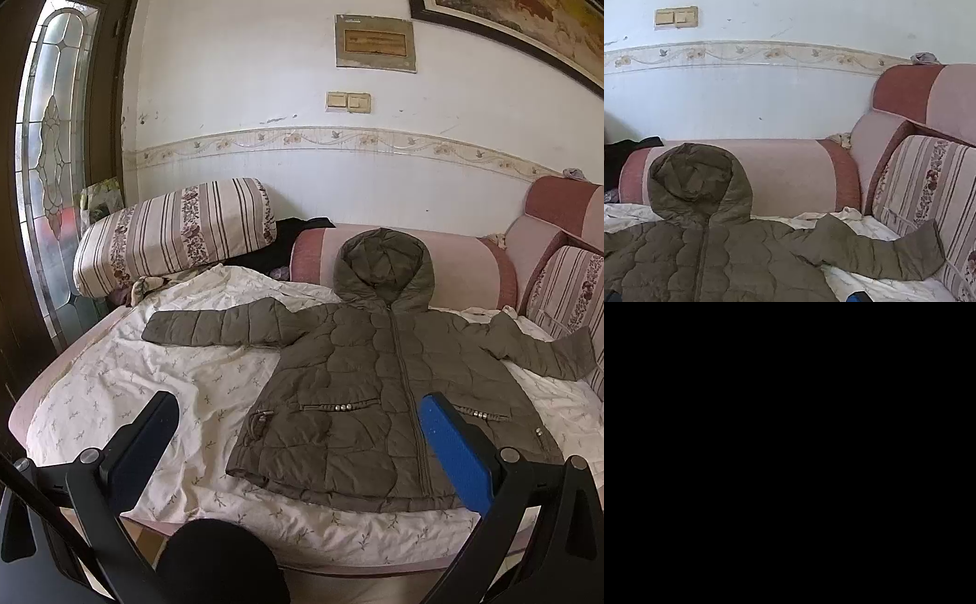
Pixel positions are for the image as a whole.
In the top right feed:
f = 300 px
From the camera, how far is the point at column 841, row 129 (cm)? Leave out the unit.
129.9
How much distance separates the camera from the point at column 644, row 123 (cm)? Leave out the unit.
112.1
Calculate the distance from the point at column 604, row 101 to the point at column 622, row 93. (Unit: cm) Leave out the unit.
8.9
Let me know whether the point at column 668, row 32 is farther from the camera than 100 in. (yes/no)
no
